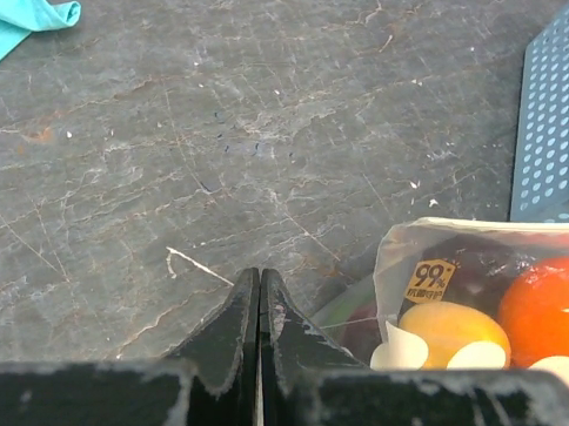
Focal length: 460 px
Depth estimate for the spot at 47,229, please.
0.328 metres.
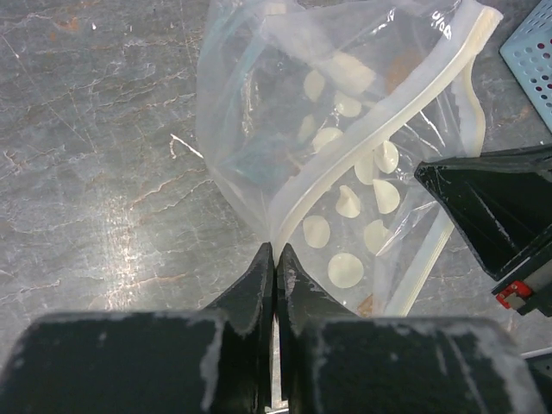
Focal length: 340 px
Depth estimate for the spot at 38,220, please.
0.321 metres.
